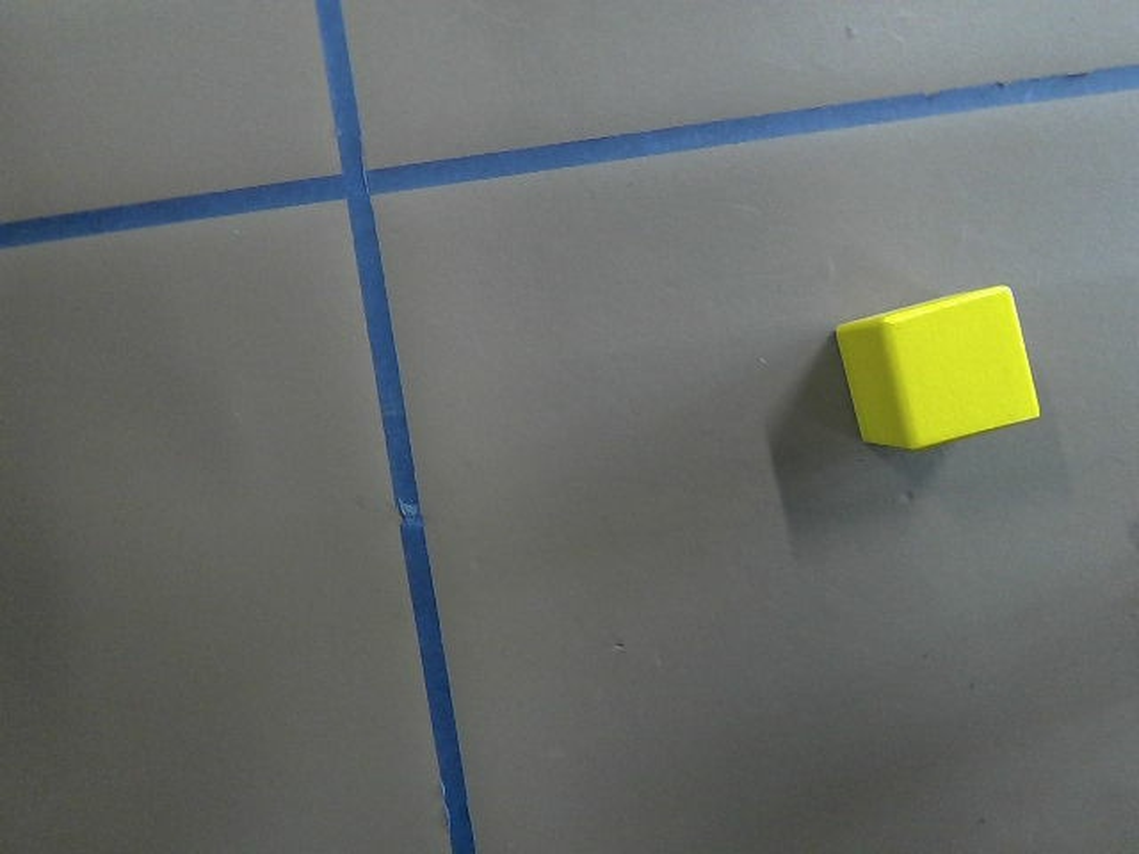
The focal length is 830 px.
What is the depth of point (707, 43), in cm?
33.2
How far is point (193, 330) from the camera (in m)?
0.329
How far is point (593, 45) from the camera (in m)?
0.330
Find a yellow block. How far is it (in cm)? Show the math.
Pixel: (938, 372)
Edges: (851, 393), (1023, 350)
Size in pixels = √((1023 − 851)² + (393 − 350)²) = 177 px
Real size ≈ 6.3 cm
Distance = focal length × real size / size in pixels = 830 × 6.3 / 177 = 29.5 cm
